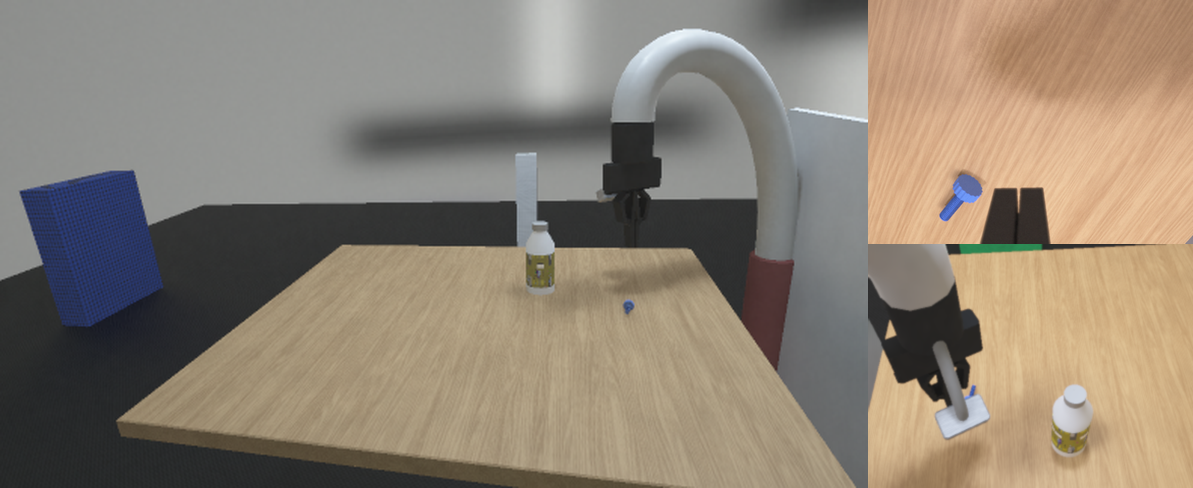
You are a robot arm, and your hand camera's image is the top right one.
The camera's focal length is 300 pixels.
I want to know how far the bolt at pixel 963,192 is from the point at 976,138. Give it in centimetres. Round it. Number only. 4
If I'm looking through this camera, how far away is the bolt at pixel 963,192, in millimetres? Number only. 194
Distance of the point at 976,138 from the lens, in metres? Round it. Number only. 0.20
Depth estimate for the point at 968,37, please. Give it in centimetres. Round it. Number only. 17
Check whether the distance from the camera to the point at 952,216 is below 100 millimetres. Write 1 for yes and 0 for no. 0
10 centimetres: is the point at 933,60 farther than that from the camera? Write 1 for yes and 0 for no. 1
